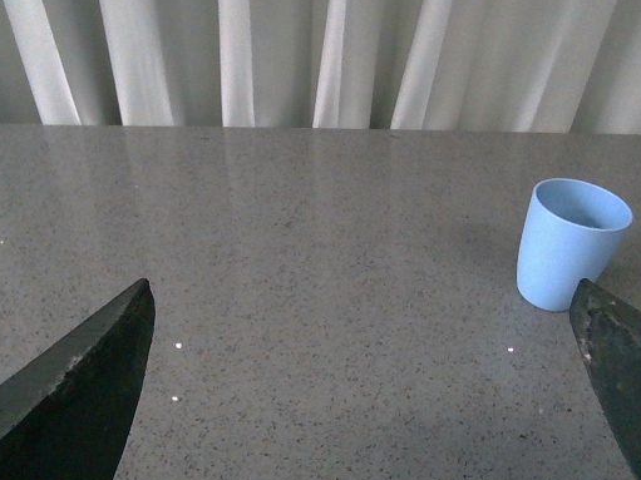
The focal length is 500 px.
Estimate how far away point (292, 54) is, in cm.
70.6
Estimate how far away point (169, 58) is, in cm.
69.2
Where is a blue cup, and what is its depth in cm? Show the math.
Position in the image: (555, 248)
Endpoints: (533, 304), (593, 184)
Apparent size = √((593 − 533)² + (304 − 184)²) = 134 px
Actual size ≈ 11.7 cm
Distance from the camera = focal length × actual size / apparent size = 500 × 11.7 / 134 = 43.7 cm
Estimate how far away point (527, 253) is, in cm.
43.3
